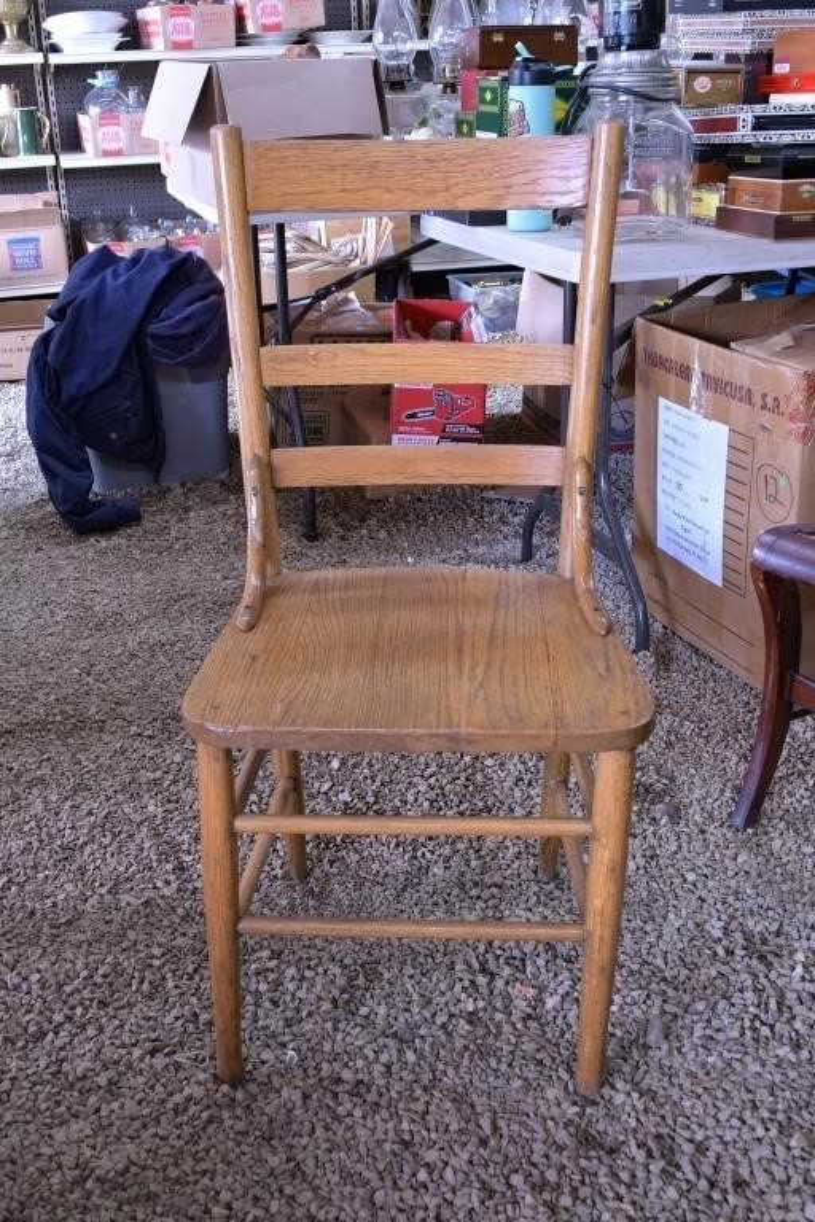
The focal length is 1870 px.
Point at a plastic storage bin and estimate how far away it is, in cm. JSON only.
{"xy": [180, 431], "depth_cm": 420.9}
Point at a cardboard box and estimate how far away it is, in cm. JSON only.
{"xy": [253, 108], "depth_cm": 356.2}
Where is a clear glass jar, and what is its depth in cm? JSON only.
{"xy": [645, 140], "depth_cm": 329.7}
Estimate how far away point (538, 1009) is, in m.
2.545
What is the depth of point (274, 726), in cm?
222.8
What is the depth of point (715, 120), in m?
3.354
